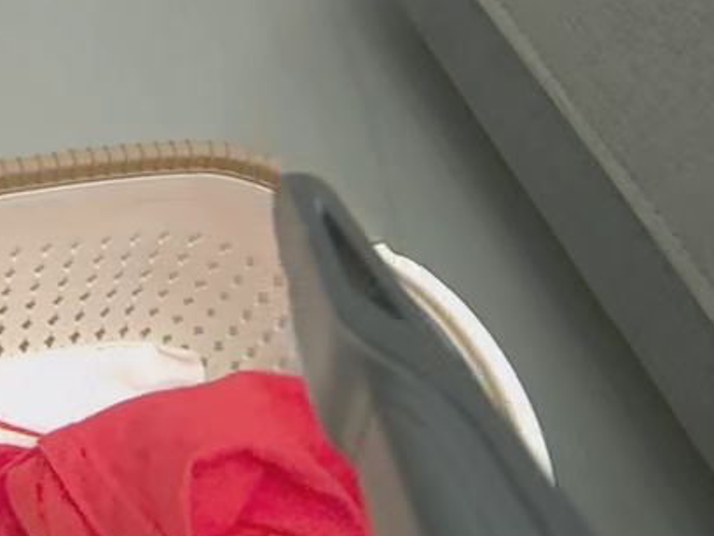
Query: Calculate the distance from the surface at x=463, y=28 to the surface at x=185, y=14.
Result: The surface at x=463, y=28 and the surface at x=185, y=14 sit about 0.176 meters from each other.
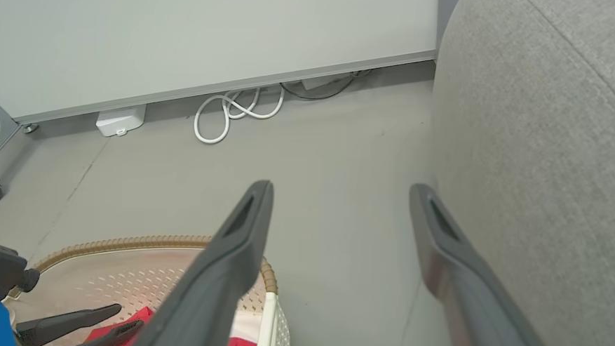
Query: Calculate the distance from the surface at x=177, y=150 to the pale wall panel at x=178, y=10.
Result: The surface at x=177, y=150 and the pale wall panel at x=178, y=10 sit about 0.261 meters from each other.
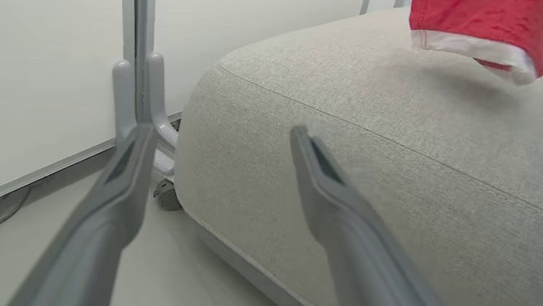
Query: Calculate the distance from the grey partition post at x=138, y=77 to the light-grey seat at x=422, y=151.
Result: The grey partition post at x=138, y=77 and the light-grey seat at x=422, y=151 sit about 0.551 meters from each other.
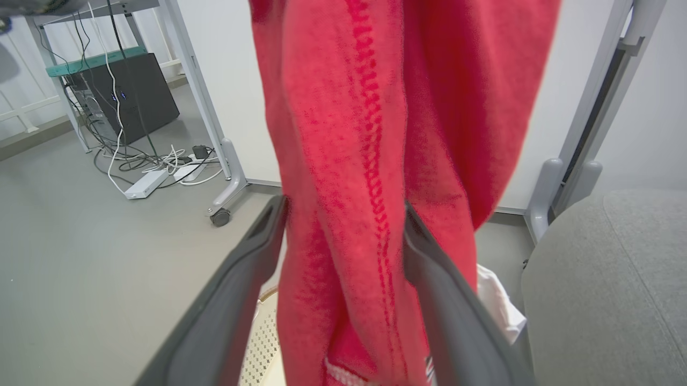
Query: Calculate the distance from the hanging cloth at x=349, y=161 to the surface at x=126, y=176.
Result: The hanging cloth at x=349, y=161 and the surface at x=126, y=176 sit about 1.579 meters from each other.
